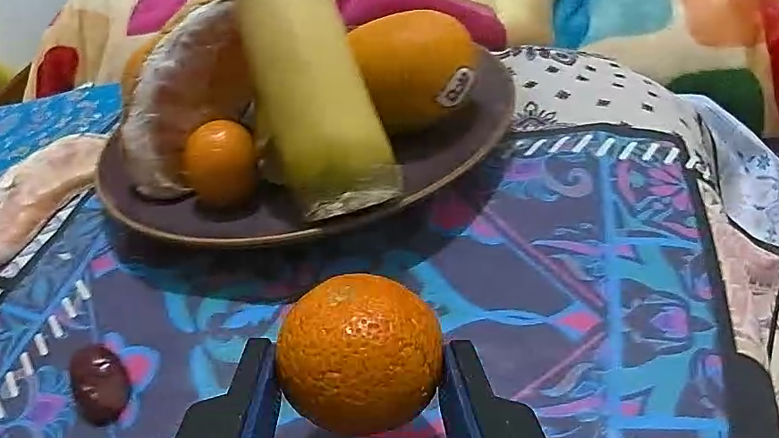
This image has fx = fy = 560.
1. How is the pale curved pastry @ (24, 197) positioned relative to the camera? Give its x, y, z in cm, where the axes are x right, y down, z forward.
(-17.0, -1.3, 24.9)
